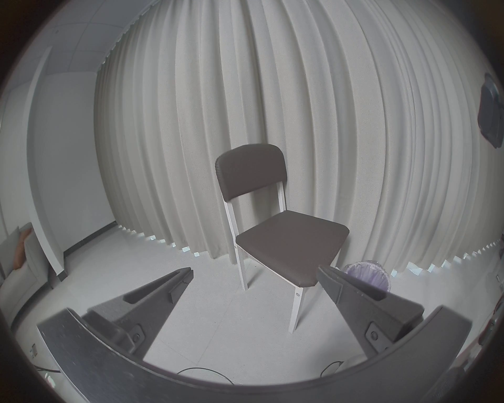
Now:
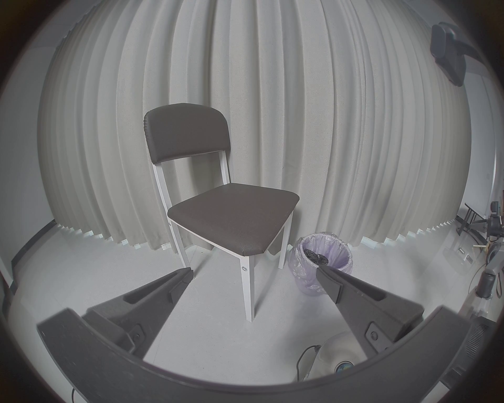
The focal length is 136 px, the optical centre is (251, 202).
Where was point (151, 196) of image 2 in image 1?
[214, 216]
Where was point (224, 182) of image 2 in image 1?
[281, 209]
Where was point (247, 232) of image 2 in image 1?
[303, 267]
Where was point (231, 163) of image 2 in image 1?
[288, 192]
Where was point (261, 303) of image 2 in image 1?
[303, 318]
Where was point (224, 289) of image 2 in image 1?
[273, 301]
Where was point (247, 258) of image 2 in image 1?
[302, 288]
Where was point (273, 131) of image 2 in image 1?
[327, 165]
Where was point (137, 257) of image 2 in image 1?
[197, 264]
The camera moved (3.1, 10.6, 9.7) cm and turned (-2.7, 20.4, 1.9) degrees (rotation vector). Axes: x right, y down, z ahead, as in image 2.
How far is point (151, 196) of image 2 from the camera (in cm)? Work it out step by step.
Match in image 1: (214, 216)
Lens distortion: too large to triangulate
Estimated depth: about 69.7 cm
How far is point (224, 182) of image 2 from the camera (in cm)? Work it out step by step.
Match in image 1: (281, 209)
Lens distortion: small
Without the rotation = (281, 209) rotated by (2.7, -20.4, -1.9) degrees = (232, 202)
Shift in y = 202 - 182 = 20 px
Pixels from centre = 202 - 202 = 0 px
Depth = (focal length * move down - pixels from centre * move ahead) / shift = (136 * 10.6 - 0 * 9.7) / 20 = (1441.6 - 0) / 20 = 1441.6 / 20 = 72.1 cm
